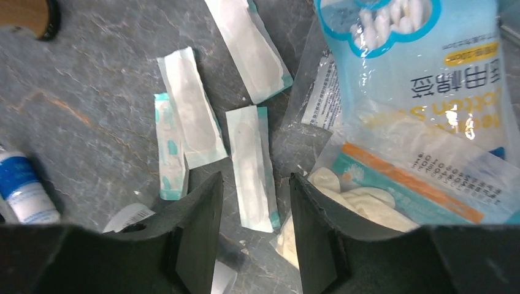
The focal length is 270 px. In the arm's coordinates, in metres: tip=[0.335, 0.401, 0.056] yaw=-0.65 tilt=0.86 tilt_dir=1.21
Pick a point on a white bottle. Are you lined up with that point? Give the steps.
White bottle: pixel (24, 195)
Where the gripper would land, going straight down: (275, 167)
Offset right in the picture ~ -0.243 m
Offset up in the picture ~ -0.035 m
Picture right, in the arm's axes = (cos(yaw), sin(yaw)) = (cos(-0.65), sin(-0.65)) = (0.796, -0.605)
Picture up, in the arm's axes = (-sin(yaw), cos(yaw)) = (0.605, 0.796)
Move = offset right * picture right + offset up * picture up = -0.243 * (0.796, -0.605) + (-0.035) * (0.605, 0.796) = (-0.215, 0.119) m
New position = tip + move = (0.335, 0.401) + (-0.215, 0.119) = (0.120, 0.520) m
Length of the move = sqrt((-0.215)**2 + 0.119**2) = 0.246 m
Lined up (within 0.02 m)? 0.246 >= 0.02, so no
